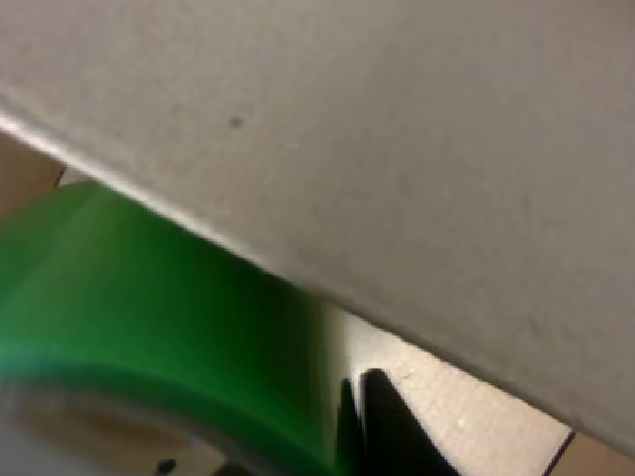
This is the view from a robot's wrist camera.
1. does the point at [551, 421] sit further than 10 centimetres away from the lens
Yes.
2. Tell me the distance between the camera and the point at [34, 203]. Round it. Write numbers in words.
Thirteen centimetres.
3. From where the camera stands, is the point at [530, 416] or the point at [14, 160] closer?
The point at [14, 160].
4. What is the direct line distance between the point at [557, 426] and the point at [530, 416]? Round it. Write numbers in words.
One centimetre.
